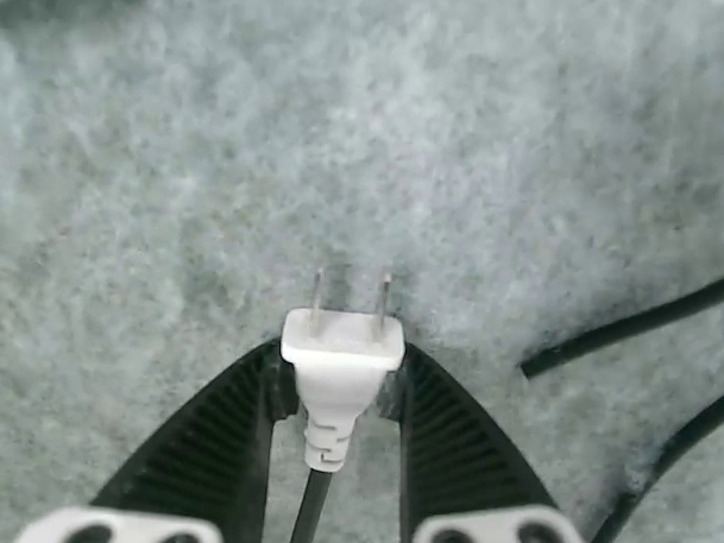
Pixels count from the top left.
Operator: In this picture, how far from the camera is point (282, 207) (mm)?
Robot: 104
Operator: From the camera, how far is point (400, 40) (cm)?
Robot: 9
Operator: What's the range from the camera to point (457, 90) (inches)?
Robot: 4
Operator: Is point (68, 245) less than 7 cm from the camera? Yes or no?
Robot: No.
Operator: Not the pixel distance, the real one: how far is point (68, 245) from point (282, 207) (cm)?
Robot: 4
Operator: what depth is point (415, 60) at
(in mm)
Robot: 93
